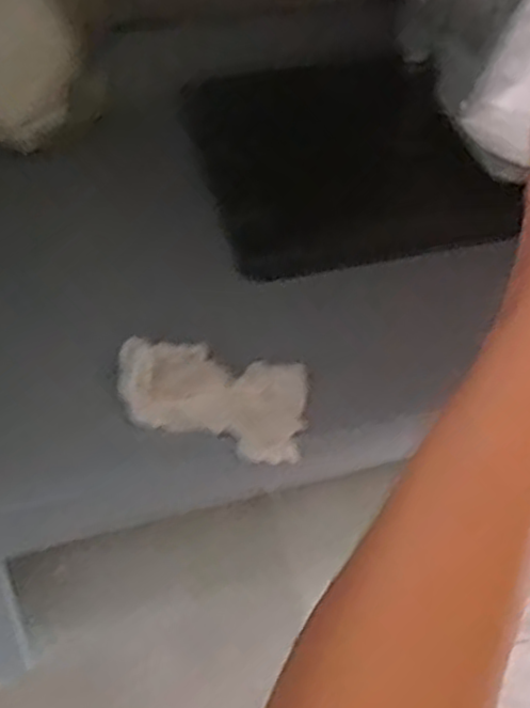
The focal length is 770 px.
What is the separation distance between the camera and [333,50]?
602mm

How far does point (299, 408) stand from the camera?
1.418 feet

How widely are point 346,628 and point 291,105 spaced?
0.47 meters

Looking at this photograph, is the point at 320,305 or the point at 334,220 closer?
the point at 320,305

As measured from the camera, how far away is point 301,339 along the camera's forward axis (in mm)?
510

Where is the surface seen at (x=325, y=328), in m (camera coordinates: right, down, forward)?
(0.040, -0.016, 0.511)

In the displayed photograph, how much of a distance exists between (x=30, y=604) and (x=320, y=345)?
32.5 centimetres

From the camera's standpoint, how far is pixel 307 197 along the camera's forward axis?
24.64 inches

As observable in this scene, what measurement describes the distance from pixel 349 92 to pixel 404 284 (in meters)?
0.18

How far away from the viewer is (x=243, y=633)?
0.61 meters

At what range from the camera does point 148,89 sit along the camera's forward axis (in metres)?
0.59

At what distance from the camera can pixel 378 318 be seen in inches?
20.09

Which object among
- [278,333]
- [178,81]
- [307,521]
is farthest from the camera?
[307,521]

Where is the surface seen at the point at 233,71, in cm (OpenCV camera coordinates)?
(-2.3, -20.8, 60.3)

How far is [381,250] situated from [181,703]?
38.8cm

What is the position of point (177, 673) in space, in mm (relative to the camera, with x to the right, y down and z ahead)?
(-69, 250, 584)

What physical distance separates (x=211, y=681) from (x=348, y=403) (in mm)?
253

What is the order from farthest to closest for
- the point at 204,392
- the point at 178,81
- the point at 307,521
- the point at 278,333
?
the point at 307,521 > the point at 178,81 > the point at 278,333 > the point at 204,392

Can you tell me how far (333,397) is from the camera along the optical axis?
1.667 feet

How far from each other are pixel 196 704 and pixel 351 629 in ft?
1.29

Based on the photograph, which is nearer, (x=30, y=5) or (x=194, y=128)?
(x=30, y=5)

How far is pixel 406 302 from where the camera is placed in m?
0.51

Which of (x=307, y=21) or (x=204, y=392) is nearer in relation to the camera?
(x=204, y=392)
